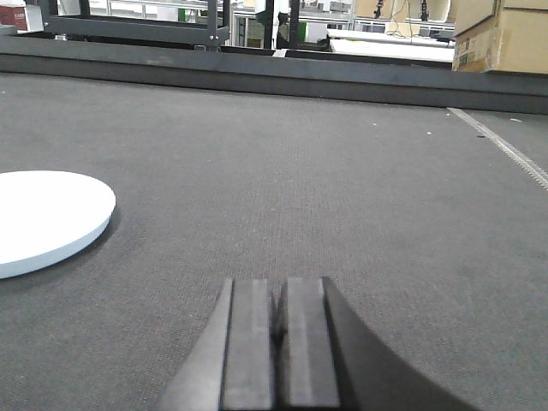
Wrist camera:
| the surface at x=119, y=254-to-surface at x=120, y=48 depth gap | 557 mm. |
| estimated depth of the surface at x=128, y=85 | 923 mm. |
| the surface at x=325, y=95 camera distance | 935 mm. |
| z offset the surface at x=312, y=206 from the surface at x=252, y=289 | 373 mm. |
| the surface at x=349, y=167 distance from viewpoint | 594 mm. |
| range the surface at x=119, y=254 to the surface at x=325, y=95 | 671 mm. |
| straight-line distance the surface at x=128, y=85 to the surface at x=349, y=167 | 571 mm. |
